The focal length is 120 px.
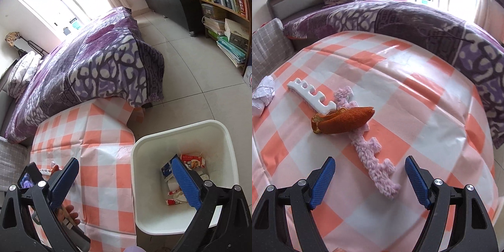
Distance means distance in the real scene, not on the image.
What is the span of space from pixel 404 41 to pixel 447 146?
0.279 meters

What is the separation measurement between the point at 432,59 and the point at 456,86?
8.4 cm

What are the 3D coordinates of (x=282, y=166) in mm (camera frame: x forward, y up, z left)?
(118, -56, 130)

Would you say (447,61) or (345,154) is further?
(447,61)

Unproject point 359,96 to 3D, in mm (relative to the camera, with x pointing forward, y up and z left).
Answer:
(160, 40, 25)

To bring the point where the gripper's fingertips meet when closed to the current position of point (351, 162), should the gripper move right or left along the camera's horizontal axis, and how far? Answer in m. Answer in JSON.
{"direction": "left", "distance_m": 0.020}

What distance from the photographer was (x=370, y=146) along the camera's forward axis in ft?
0.399

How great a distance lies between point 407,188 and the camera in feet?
0.354

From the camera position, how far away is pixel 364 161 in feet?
0.373

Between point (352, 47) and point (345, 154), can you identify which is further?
point (352, 47)

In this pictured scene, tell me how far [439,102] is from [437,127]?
0.038 m

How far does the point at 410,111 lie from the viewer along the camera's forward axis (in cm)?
14.4

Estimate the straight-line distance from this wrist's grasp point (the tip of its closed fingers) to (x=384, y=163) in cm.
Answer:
2.2

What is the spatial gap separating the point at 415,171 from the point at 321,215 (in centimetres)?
11.2

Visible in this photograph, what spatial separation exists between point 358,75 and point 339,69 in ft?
0.138

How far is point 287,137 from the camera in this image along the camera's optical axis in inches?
5.41

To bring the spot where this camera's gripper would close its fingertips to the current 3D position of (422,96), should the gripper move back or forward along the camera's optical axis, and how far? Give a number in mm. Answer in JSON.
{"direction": "forward", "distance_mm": 22}

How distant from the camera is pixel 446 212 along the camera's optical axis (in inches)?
1.80

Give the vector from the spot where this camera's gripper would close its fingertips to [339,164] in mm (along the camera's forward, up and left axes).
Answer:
(-8, -6, 33)

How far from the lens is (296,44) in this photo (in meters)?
0.751

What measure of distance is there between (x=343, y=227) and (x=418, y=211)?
8.1 centimetres

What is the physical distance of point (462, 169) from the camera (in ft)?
0.357

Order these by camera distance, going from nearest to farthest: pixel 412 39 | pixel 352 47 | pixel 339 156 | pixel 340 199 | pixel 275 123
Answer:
pixel 340 199, pixel 339 156, pixel 275 123, pixel 352 47, pixel 412 39

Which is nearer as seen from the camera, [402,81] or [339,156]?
[339,156]

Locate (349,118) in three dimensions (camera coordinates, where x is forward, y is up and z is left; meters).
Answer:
(0.117, 0.008, 0.028)

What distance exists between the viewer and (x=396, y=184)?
0.364 feet

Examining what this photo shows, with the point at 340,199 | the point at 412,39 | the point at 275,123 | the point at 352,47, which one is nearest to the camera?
the point at 340,199
